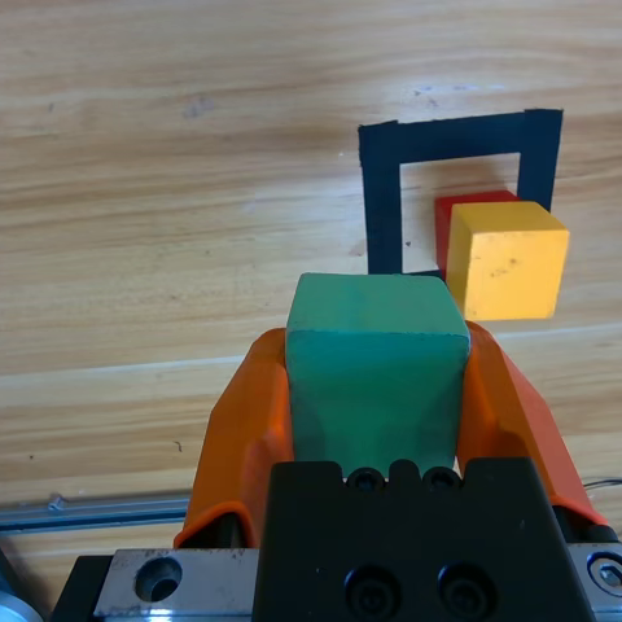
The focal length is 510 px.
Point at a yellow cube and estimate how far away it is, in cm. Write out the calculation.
Position in the image: (507, 249)
Opposite edges: (447, 261), (564, 261)
Apparent size = 564 - 447 = 117 px
Real size ≈ 4.8 cm
Distance from the camera = focal length × real size / apparent size = 510 × 4.8 / 117 = 20.9 cm
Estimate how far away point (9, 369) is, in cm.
31.7
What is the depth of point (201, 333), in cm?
30.9
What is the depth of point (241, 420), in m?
0.102
